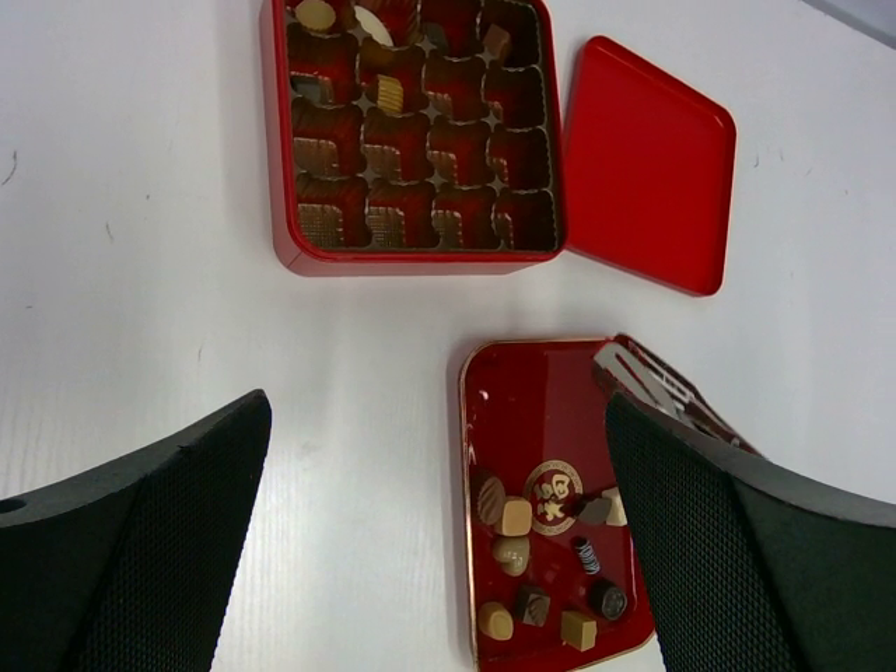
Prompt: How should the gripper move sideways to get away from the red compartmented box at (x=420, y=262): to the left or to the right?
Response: right

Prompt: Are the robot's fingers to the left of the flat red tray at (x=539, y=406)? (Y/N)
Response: Y

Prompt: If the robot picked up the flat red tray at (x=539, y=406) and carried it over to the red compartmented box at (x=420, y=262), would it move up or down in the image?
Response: up

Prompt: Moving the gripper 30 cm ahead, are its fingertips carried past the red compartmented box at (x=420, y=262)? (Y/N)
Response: Y

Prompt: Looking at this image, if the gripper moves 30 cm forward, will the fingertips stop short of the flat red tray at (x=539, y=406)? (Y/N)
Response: N

